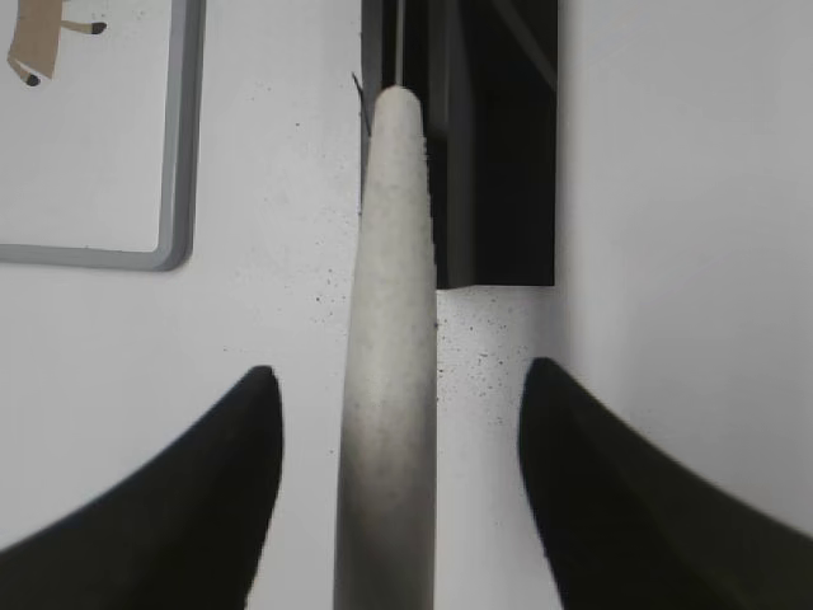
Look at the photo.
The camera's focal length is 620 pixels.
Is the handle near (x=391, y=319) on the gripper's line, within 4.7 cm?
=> yes
